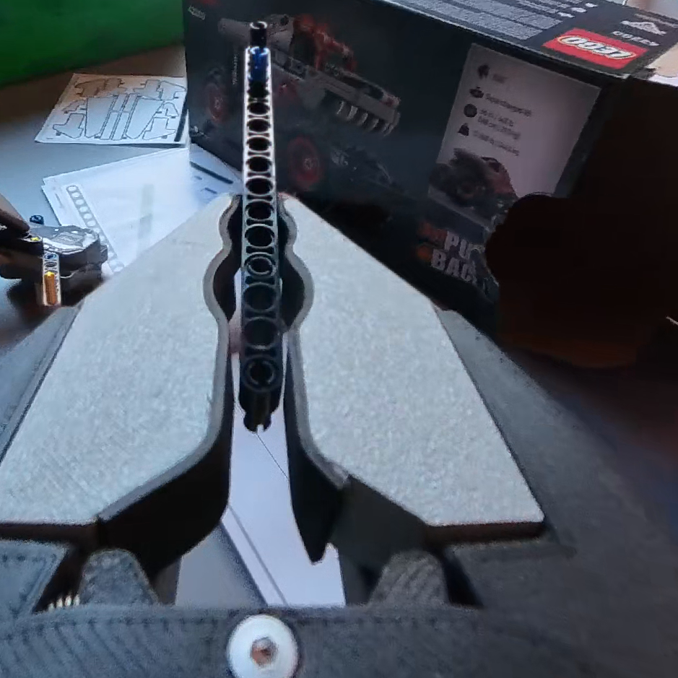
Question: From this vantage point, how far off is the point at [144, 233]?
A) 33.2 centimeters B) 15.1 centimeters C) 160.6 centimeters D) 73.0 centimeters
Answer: A

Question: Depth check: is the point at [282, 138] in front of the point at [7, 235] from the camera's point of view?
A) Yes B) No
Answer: B

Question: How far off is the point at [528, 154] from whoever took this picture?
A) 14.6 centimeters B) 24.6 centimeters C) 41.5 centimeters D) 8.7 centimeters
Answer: B

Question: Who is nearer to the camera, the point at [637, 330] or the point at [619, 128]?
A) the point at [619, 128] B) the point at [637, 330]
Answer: A

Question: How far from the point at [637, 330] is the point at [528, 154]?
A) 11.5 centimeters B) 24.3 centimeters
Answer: A

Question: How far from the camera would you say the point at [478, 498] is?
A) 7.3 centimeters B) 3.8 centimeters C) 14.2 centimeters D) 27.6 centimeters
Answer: A

